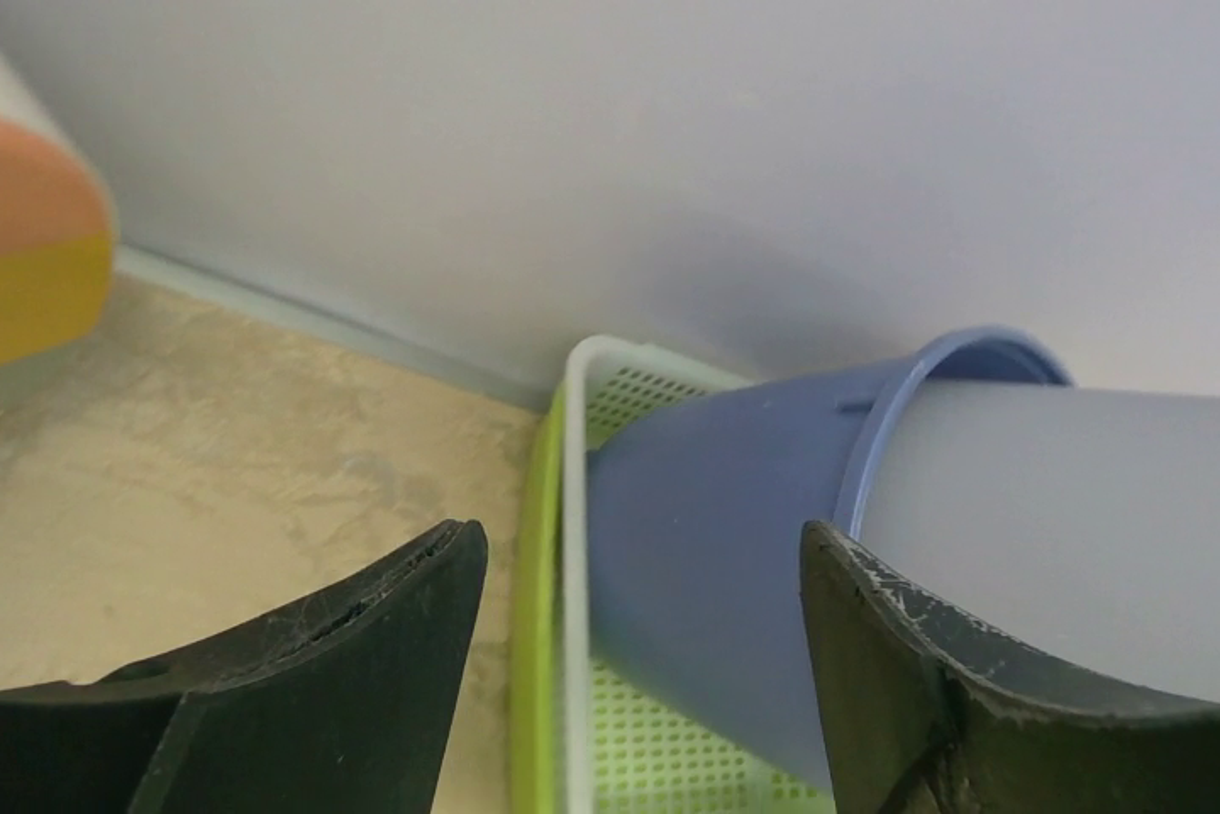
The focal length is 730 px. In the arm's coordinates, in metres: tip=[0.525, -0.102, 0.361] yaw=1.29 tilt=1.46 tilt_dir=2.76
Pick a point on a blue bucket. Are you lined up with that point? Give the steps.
Blue bucket: pixel (724, 450)
Going straight down, the gripper lands at: (245, 745)
Gap right in the picture ≈ 0.144 m
Gap up in the picture ≈ 0.130 m
Picture right, in the arm's axes = (cos(yaw), sin(yaw)) = (cos(1.29), sin(1.29)) = (0.277, 0.961)
Picture up, in the arm's axes = (-sin(yaw), cos(yaw)) = (-0.961, 0.277)
Move = gap right × picture right + gap up × picture up = 0.144 × (0.277, 0.961) + 0.130 × (-0.961, 0.277) = (-0.085, 0.174) m
Goal = tip + move = (0.525, -0.102) + (-0.085, 0.174) = (0.440, 0.072) m
Distance to move = √((-0.085)² + 0.174²) = 0.194 m
Lined up (within 0.02 m)? 0.194 ≥ 0.02, so no
